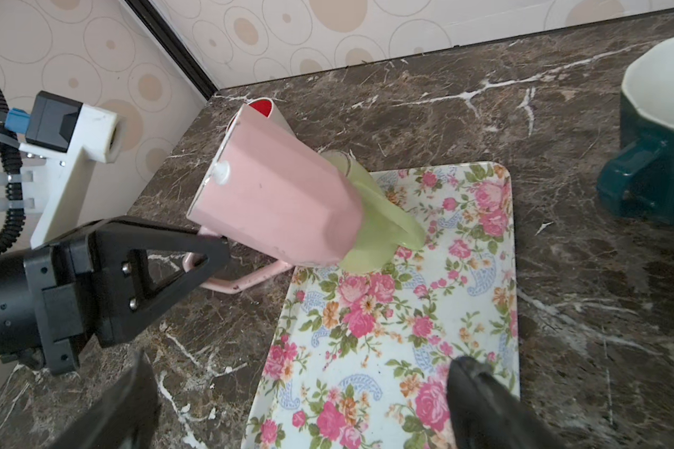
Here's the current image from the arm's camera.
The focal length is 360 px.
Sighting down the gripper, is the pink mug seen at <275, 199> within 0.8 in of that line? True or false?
false
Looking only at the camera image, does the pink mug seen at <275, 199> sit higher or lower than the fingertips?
higher
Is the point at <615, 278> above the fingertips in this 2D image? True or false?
true
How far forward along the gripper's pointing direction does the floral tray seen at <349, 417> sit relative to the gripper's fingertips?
around 11.7 cm
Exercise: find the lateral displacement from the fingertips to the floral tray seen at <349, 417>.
right 3.7 cm
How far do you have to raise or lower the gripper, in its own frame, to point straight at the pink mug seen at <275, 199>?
down 2.4 cm
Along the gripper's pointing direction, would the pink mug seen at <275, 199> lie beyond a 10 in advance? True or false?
false
